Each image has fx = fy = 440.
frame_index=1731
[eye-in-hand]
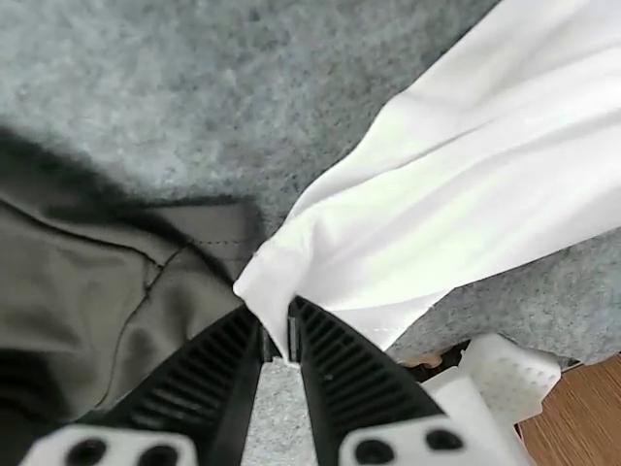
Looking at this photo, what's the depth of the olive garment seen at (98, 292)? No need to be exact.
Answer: 13 cm
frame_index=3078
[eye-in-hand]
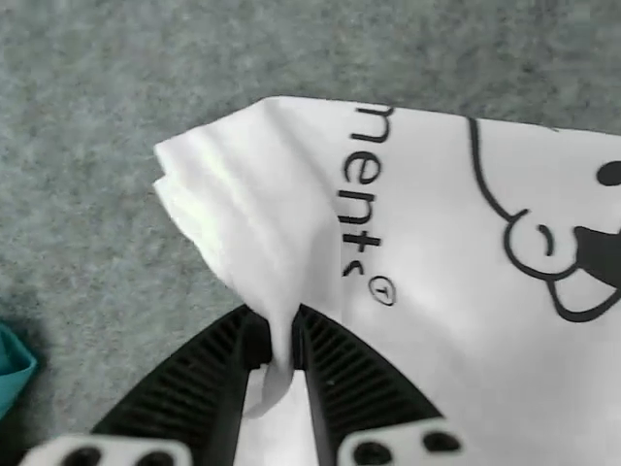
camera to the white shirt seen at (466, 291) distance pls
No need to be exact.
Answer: 15 cm
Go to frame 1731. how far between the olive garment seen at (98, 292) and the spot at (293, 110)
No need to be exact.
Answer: 8 cm
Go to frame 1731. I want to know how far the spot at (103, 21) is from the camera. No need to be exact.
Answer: 10 cm
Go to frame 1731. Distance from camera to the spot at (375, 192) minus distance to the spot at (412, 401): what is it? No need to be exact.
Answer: 5 cm
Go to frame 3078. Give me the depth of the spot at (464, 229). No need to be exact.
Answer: 15 cm
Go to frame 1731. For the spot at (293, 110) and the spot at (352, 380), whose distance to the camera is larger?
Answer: The spot at (293, 110)
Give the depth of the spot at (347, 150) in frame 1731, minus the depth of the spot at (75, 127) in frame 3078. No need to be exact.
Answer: -2 cm
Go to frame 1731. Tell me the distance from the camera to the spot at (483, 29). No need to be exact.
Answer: 11 cm
